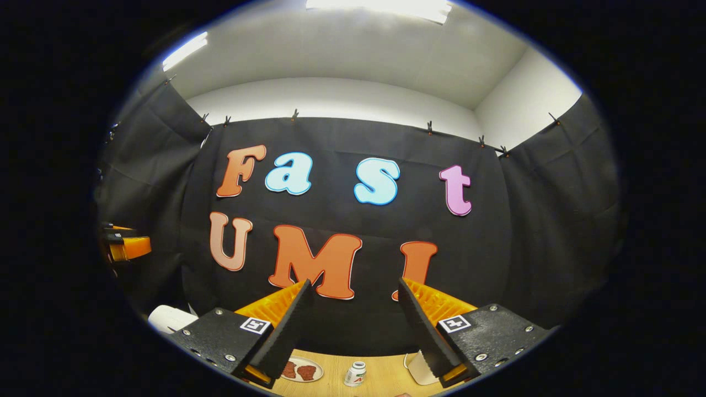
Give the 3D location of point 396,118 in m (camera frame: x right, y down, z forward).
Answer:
(0.448, -1.028, 1.679)

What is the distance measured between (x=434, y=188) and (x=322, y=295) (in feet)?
2.283

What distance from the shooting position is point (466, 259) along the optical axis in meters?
0.620

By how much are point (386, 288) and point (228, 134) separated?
51.66 inches

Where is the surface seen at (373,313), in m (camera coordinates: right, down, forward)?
(0.074, 0.494, 0.563)

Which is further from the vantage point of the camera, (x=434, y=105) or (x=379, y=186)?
(x=434, y=105)

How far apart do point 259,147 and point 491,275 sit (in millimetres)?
1379

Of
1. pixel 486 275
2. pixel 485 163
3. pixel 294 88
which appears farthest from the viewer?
pixel 294 88

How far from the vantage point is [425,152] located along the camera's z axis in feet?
2.658

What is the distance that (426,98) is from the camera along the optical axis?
1.827m

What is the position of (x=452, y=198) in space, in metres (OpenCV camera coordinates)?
(0.443, -0.020, 0.716)

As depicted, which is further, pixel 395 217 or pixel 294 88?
pixel 294 88

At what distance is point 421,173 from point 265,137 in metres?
0.843

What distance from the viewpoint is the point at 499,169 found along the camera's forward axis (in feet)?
2.505

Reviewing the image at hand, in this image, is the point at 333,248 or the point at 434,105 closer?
the point at 333,248

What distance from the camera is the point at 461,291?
1.867ft

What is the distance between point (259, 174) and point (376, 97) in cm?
178.5

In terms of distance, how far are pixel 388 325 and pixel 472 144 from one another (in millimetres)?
1151

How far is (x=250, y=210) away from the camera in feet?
2.290

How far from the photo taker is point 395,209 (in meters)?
0.699

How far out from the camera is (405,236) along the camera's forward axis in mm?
661

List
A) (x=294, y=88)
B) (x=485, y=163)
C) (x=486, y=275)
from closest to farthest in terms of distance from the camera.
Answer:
1. (x=486, y=275)
2. (x=485, y=163)
3. (x=294, y=88)

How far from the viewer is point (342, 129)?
2.765ft
